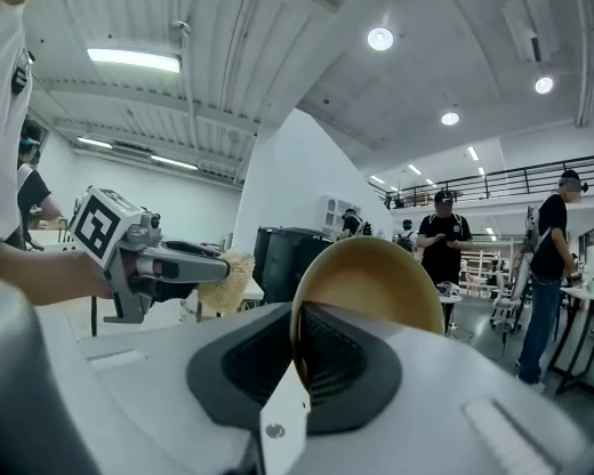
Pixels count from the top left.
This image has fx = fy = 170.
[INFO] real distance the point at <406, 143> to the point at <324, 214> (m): 6.1
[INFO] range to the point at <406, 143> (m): 6.0
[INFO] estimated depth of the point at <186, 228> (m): 4.6
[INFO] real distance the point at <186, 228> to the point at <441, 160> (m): 10.0
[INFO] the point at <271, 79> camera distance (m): 1.5
